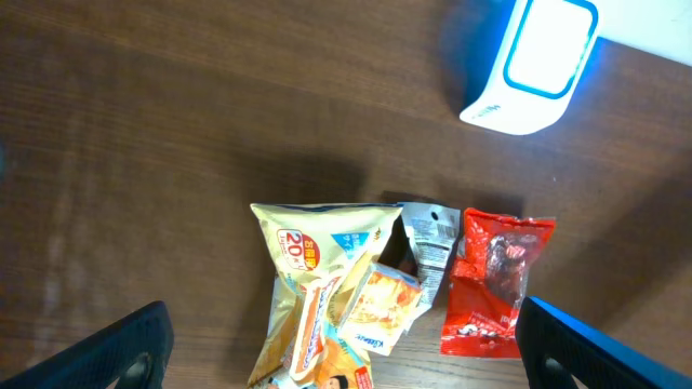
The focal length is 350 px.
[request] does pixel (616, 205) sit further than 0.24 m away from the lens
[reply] Yes
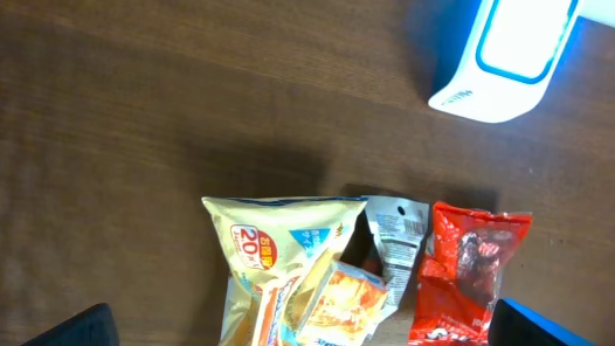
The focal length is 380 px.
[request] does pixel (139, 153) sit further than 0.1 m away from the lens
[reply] Yes
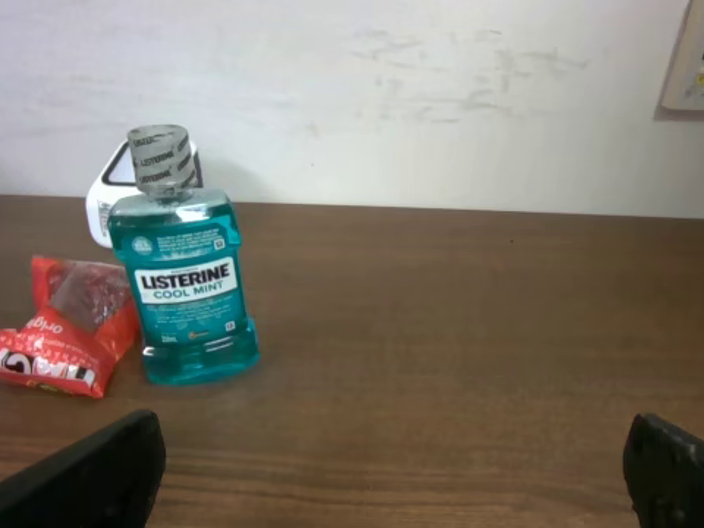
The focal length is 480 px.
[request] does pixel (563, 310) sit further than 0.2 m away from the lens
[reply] Yes
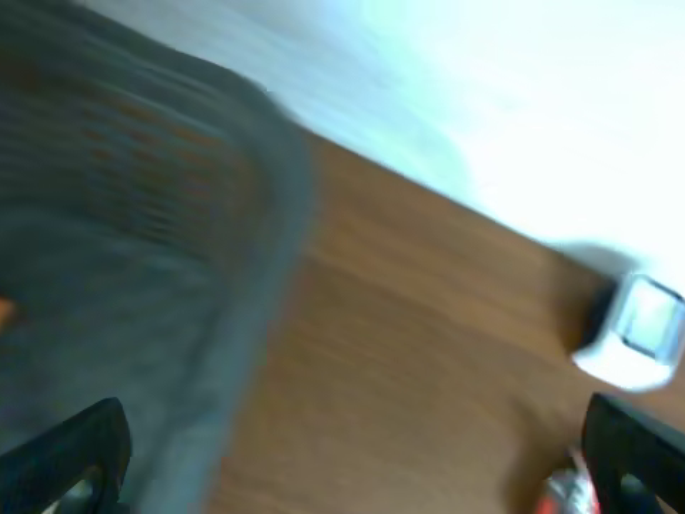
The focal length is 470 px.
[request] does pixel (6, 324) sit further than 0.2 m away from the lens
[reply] Yes
